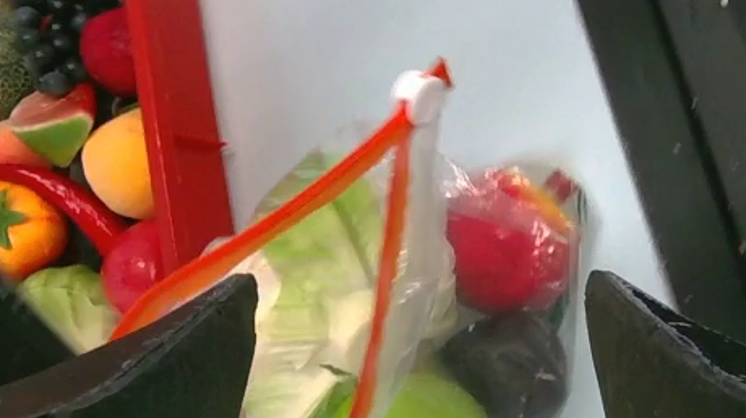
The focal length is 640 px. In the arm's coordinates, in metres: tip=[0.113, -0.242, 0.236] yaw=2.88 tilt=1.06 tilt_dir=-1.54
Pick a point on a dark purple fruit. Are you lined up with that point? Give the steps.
Dark purple fruit: pixel (513, 365)
Where the gripper would land, going straight down: (615, 282)
Gap right in the picture ~ -0.030 m
Gap up in the picture ~ -0.036 m
Picture right, in the arm's axes = (cos(yaw), sin(yaw)) = (cos(2.88), sin(2.88)) = (-0.966, 0.259)
Picture up, in the arm's axes = (-sin(yaw), cos(yaw)) = (-0.259, -0.966)
Move = gap right * picture right + gap up * picture up = -0.030 * (-0.966, 0.259) + (-0.036) * (-0.259, -0.966) = (0.038, 0.027) m
New position = tip + move = (0.113, -0.242) + (0.038, 0.027) = (0.151, -0.215) m
Distance to move = sqrt(0.038**2 + 0.027**2) = 0.047 m
Lined up (within 0.02 m)? 0.047 >= 0.02, so no
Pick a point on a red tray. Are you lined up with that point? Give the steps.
Red tray: pixel (164, 33)
Where the gripper would land, going straight down: (615, 282)
Gap right in the picture ~ -0.292 m
Gap up in the picture ~ 0.179 m
Picture right, in the arm's axes = (cos(yaw), sin(yaw)) = (cos(2.88), sin(2.88)) = (-0.966, 0.259)
Picture up, in the arm's axes = (-sin(yaw), cos(yaw)) = (-0.259, -0.966)
Move = gap right * picture right + gap up * picture up = -0.292 * (-0.966, 0.259) + 0.179 * (-0.259, -0.966) = (0.236, -0.249) m
New position = tip + move = (0.113, -0.242) + (0.236, -0.249) = (0.349, -0.491) m
Distance to move = sqrt(0.236**2 + (-0.249)**2) = 0.343 m
Lined up (within 0.02 m)? 0.343 >= 0.02, so no
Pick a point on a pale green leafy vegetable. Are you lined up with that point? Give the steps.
Pale green leafy vegetable: pixel (318, 292)
Where the gripper would land, going straight down: (615, 282)
Gap right in the picture ~ -0.090 m
Gap up in the picture ~ -0.001 m
Picture right, in the arm's axes = (cos(yaw), sin(yaw)) = (cos(2.88), sin(2.88)) = (-0.966, 0.259)
Picture up, in the arm's axes = (-sin(yaw), cos(yaw)) = (-0.259, -0.966)
Move = gap right * picture right + gap up * picture up = -0.090 * (-0.966, 0.259) + (-0.001) * (-0.259, -0.966) = (0.087, -0.022) m
New position = tip + move = (0.113, -0.242) + (0.087, -0.022) = (0.200, -0.264) m
Distance to move = sqrt(0.087**2 + (-0.022)**2) = 0.090 m
Lined up (within 0.02 m)? 0.090 >= 0.02, so no
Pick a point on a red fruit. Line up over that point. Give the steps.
Red fruit: pixel (501, 256)
Where the gripper would land, going straight down: (615, 282)
Gap right in the picture ~ -0.038 m
Gap up in the picture ~ 0.014 m
Picture right, in the arm's axes = (cos(yaw), sin(yaw)) = (cos(2.88), sin(2.88)) = (-0.966, 0.259)
Picture up, in the arm's axes = (-sin(yaw), cos(yaw)) = (-0.259, -0.966)
Move = gap right * picture right + gap up * picture up = -0.038 * (-0.966, 0.259) + 0.014 * (-0.259, -0.966) = (0.033, -0.023) m
New position = tip + move = (0.113, -0.242) + (0.033, -0.023) = (0.146, -0.265) m
Distance to move = sqrt(0.033**2 + (-0.023)**2) = 0.040 m
Lined up before moving (within 0.02 m)? 0.040 >= 0.02, so no
